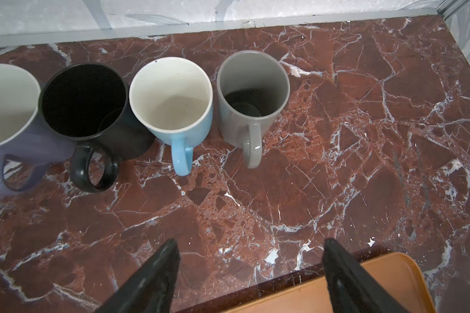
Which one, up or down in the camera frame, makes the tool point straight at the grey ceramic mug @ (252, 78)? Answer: up
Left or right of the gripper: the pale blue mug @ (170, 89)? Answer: left
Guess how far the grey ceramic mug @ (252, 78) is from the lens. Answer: 9.8in
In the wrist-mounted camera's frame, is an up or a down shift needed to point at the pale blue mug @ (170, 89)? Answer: up
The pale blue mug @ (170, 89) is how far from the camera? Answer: 9.6in
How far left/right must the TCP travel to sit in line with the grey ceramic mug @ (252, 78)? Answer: right 0.2in
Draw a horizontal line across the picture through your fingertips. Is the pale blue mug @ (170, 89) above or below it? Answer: above
